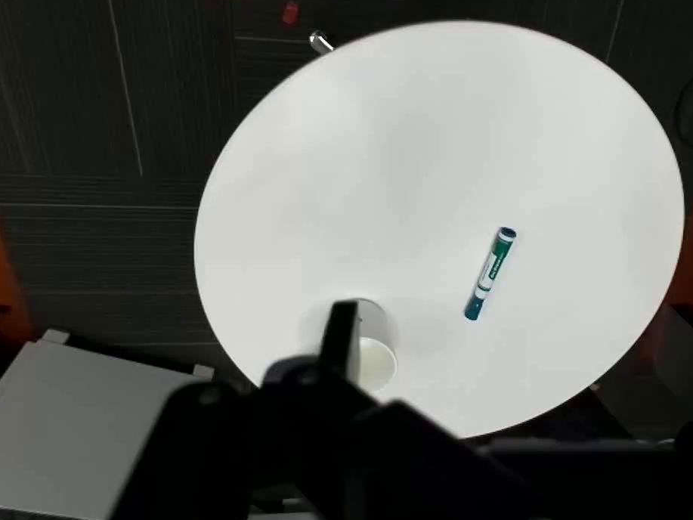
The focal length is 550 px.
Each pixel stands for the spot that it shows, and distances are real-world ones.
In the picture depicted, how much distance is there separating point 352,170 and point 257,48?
767mm

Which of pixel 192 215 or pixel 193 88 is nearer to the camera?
pixel 193 88

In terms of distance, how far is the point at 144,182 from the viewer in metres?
1.410

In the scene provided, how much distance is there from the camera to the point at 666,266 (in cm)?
67.4

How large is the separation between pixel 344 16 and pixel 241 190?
76.0cm

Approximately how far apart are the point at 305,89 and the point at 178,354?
1311 millimetres

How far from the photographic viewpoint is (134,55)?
124.9 centimetres

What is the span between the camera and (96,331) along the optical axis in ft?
5.389

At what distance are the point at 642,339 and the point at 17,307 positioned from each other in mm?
1970

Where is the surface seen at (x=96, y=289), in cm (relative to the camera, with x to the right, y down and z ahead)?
(-66.7, 8.0, 157.0)

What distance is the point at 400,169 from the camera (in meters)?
0.603

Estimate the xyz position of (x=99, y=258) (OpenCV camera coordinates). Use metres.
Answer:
(-0.638, -0.005, 1.519)

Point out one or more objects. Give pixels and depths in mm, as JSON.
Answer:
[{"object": "marker", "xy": [491, 273], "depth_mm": 667}, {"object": "white round table", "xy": [428, 129], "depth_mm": 579}]

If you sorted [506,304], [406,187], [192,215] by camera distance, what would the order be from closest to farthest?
[406,187], [506,304], [192,215]

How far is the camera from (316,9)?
3.945ft

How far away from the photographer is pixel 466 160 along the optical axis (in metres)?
0.597

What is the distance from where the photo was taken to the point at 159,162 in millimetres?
1384

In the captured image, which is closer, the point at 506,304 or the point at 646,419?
the point at 506,304
